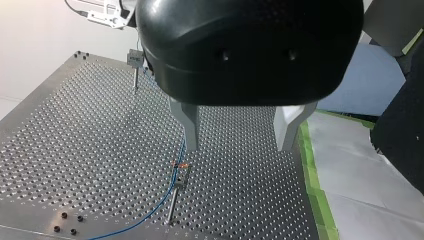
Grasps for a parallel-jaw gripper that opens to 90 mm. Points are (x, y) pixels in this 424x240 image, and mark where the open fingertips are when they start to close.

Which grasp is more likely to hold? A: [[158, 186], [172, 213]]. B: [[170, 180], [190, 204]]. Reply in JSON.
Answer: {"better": "B", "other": "misses"}

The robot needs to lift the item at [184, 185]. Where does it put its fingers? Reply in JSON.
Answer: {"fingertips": [[168, 189], [189, 194]]}

